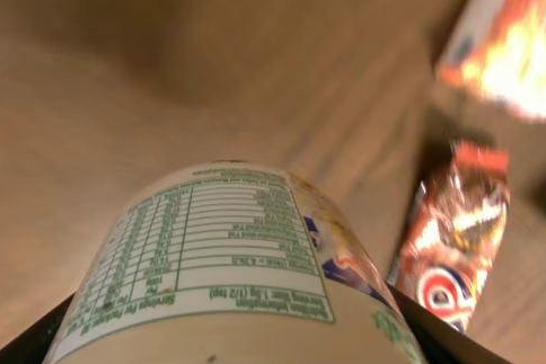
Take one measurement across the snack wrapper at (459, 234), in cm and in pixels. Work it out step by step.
Actual span ≈ 4.7 cm
Edge pixels: (415, 219), (497, 247)
Span in the image = √((497 - 415)² + (247 - 219)²) = 87 px
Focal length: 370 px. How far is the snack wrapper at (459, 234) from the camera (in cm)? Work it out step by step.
Depth = focal length × actual span / span in the image = 370 × 4.7 / 87 = 20.0 cm
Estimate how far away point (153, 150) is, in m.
0.19
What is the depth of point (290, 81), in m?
0.19
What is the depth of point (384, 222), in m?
0.22
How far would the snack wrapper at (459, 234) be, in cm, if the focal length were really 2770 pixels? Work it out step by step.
Depth = focal length × actual span / span in the image = 2770 × 4.7 / 87 = 149.6 cm
